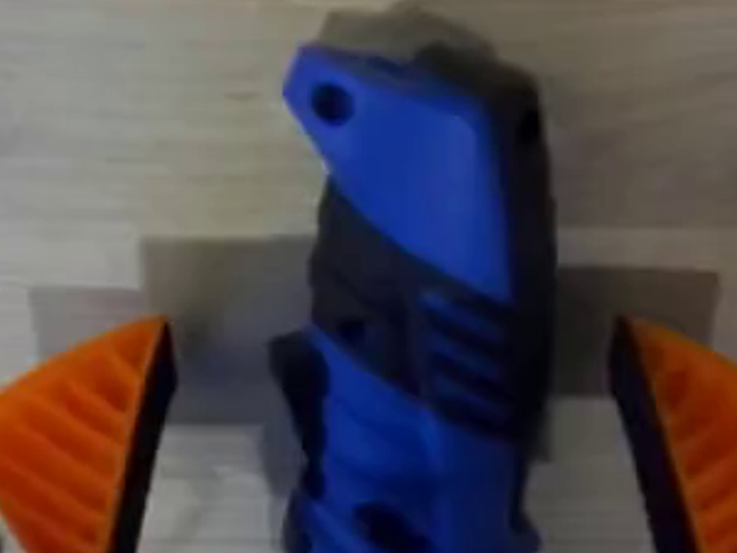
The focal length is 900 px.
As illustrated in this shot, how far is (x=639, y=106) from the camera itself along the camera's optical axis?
183 mm

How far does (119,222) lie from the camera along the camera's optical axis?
19.3 centimetres

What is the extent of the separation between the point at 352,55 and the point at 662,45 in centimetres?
6.1

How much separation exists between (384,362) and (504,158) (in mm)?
47

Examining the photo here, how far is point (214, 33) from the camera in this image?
0.583 ft

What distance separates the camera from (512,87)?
0.577ft

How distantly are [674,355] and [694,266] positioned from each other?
0.03 m

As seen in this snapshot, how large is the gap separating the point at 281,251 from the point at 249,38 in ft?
0.15

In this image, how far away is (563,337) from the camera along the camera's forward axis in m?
0.20

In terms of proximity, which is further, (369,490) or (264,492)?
(264,492)

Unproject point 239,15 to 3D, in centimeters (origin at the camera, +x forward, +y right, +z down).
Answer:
(17.6, -2.5, -5.0)

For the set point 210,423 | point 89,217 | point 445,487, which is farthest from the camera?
point 210,423

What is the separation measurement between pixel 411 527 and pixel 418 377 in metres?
0.03

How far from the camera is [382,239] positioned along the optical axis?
175 millimetres

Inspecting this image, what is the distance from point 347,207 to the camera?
18.3 cm

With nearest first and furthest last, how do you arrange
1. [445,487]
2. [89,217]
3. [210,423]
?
1. [445,487]
2. [89,217]
3. [210,423]

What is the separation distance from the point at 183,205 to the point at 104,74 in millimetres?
30

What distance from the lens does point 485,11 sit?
17.6cm

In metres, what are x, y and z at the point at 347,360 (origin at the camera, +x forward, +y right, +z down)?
(0.169, -0.004, 0.016)

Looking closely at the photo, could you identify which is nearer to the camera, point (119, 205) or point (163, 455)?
point (119, 205)

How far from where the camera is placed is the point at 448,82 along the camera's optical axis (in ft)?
0.57

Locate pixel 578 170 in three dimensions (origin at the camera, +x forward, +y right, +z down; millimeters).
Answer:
(189, 44, -22)

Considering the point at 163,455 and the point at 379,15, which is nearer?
the point at 379,15
